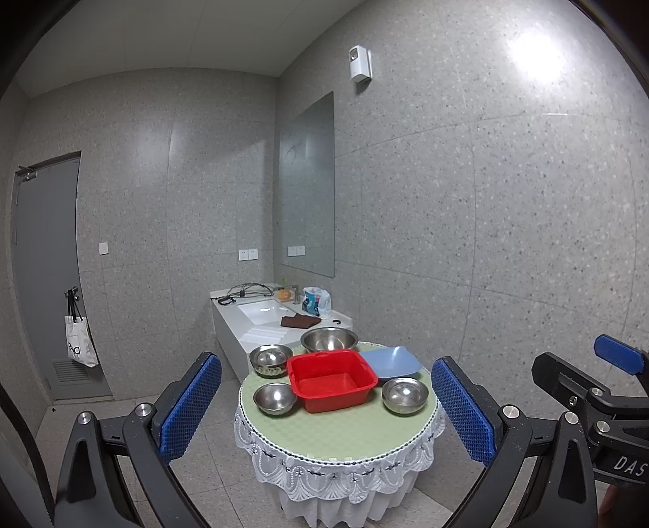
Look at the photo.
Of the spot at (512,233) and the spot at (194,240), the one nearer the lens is the spot at (512,233).
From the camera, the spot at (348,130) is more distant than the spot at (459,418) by 110.3 centimeters.
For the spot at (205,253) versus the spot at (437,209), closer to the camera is the spot at (437,209).
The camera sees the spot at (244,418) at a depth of 54.4 centimeters.
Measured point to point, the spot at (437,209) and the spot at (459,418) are 90.2 centimeters apart.
